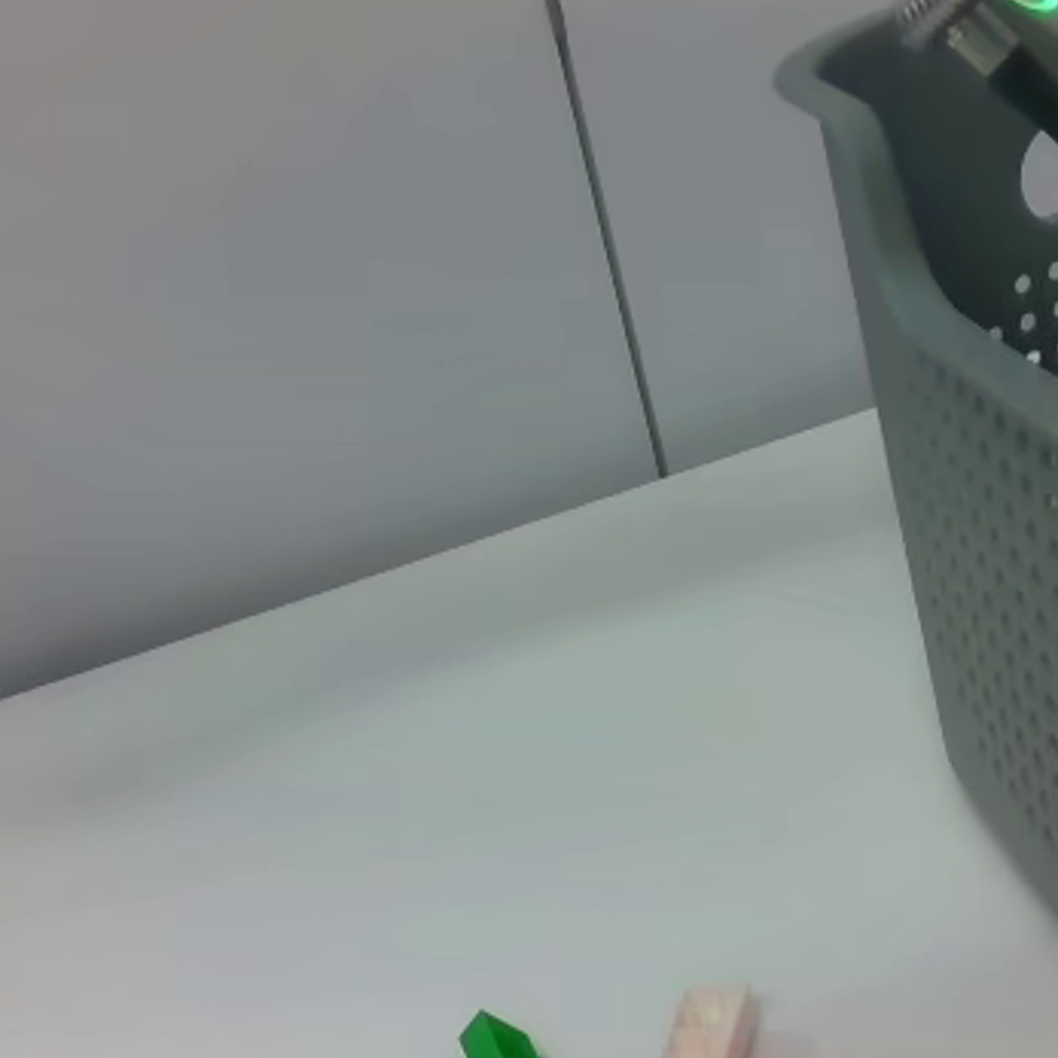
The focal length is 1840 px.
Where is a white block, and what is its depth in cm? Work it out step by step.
Pixel: (708, 1038)
Endpoints: (673, 1031), (749, 1053)
Apparent size = √((749 − 673)² + (1053 − 1031)²) = 79 px
True size ≈ 1.8 cm
Distance from the camera = focal length × true size / apparent size = 1840 × 1.8 / 79 = 41.9 cm
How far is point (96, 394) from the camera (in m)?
0.676
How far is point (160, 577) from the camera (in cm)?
71.3
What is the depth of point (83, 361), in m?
0.670
